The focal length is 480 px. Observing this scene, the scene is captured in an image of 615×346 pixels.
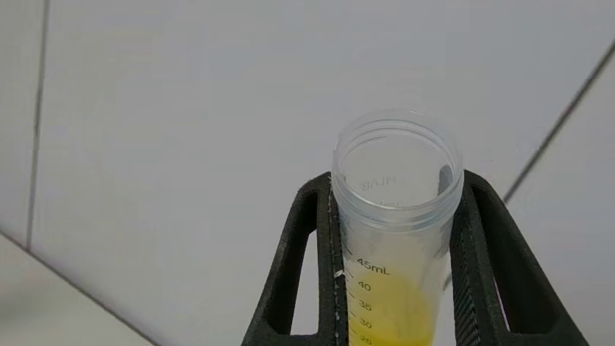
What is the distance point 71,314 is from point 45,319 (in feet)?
0.077

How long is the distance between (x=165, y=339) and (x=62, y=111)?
9.77 inches

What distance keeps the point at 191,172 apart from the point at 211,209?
0.117ft

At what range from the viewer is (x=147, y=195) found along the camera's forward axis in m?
0.458

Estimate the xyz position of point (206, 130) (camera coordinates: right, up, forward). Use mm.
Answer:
(-81, 34, 404)

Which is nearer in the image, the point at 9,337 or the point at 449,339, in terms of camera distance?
the point at 449,339

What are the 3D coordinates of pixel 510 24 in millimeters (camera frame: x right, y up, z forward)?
(119, 87, 276)

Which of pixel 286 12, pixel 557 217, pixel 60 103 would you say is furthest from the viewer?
pixel 60 103

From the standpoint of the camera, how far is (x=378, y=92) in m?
0.327

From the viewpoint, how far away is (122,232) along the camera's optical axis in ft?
1.609

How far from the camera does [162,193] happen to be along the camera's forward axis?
1.474ft

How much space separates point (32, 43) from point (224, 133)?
207mm

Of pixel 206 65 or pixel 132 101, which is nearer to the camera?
pixel 206 65

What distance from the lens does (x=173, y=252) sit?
1.532ft

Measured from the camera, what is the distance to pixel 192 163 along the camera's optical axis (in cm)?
42.2

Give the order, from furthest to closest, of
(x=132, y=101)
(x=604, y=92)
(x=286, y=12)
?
(x=132, y=101), (x=286, y=12), (x=604, y=92)

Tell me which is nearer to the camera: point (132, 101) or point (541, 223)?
point (541, 223)

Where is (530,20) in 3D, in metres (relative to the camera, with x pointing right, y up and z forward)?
(0.128, 0.088, 0.271)

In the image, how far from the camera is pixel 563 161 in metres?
0.283

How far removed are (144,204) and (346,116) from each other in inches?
8.92

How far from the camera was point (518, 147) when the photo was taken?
0.967 ft

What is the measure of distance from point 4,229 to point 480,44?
21.87 inches

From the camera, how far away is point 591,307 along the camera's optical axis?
303mm
